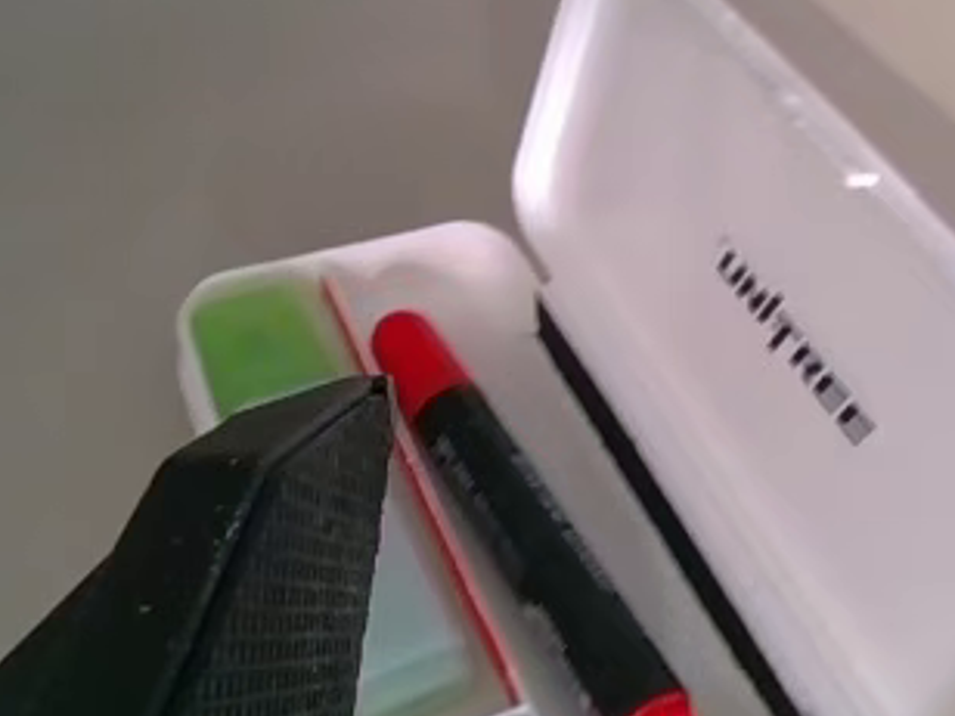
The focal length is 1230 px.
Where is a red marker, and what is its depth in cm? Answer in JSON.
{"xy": [643, 711], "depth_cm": 22.3}
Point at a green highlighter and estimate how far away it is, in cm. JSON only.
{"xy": [265, 339], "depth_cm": 29.1}
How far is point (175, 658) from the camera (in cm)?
6.3
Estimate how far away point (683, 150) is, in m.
0.268
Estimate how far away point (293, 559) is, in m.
0.077
